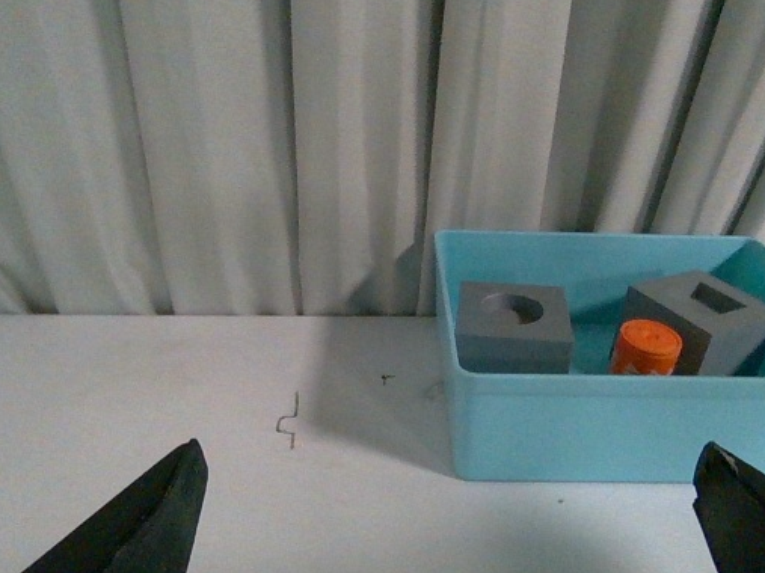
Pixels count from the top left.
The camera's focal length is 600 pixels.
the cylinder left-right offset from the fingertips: Right 7.4 inches
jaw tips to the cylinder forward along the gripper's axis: 12.0 inches
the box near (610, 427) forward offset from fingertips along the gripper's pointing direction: 9.3 inches
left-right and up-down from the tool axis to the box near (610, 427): Right 5.7 inches and down 7.7 inches
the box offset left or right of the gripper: Right 5.7 inches
